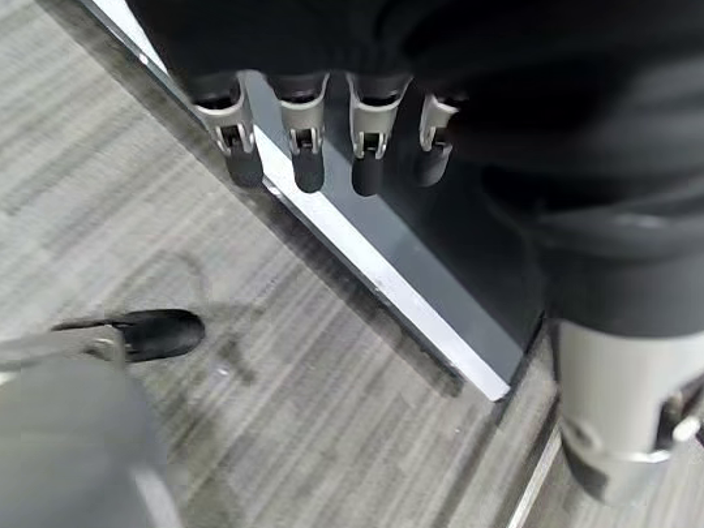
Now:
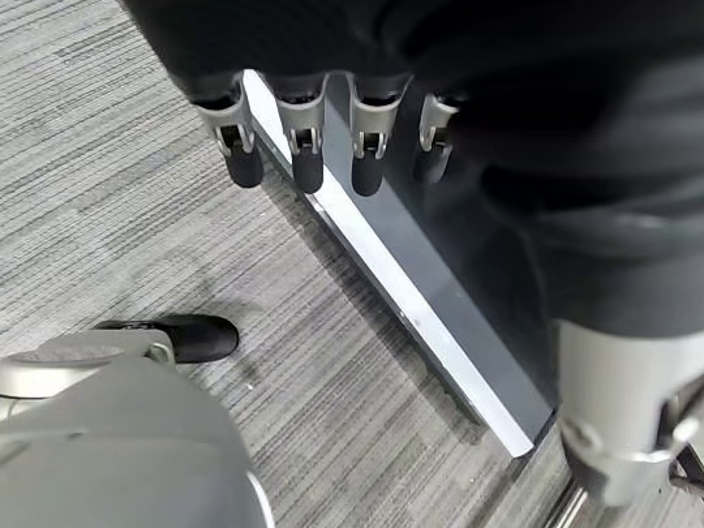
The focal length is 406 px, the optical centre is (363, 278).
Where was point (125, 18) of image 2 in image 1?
[29, 0]
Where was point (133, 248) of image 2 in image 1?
[74, 245]
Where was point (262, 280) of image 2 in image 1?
[219, 264]
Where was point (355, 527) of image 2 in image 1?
[349, 492]
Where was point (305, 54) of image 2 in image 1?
on the gripper
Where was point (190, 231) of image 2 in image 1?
[135, 221]
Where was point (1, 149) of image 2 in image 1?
out of view
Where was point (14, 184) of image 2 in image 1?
out of view
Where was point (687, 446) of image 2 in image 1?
hidden
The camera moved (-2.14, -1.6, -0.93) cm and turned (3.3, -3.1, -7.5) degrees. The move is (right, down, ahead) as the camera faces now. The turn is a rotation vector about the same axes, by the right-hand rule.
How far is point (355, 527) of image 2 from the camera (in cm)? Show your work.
Match in image 1: (349, 492)
Lens distortion: small
Without the rotation = (349, 492) rotated by (-3.3, 3.1, 7.5) degrees = (341, 520)
Parallax in x = 341 − 355 = -14 px
Pixels from centre = 341 − 363 = -22 px
Depth = (focal length × move right − pixels from centre × move ahead) ÷ parallax = (406 × (-2.14) − (-22) × (-0.93)) ÷ (-14) = (-868.84 − 20.46) ÷ (-14) = -889.3 ÷ (-14) = 63.5 cm
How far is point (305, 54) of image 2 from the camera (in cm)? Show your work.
Match in image 1: it moves with the camera, so can't triangulate
Depth by eye ≈ 6.2 cm
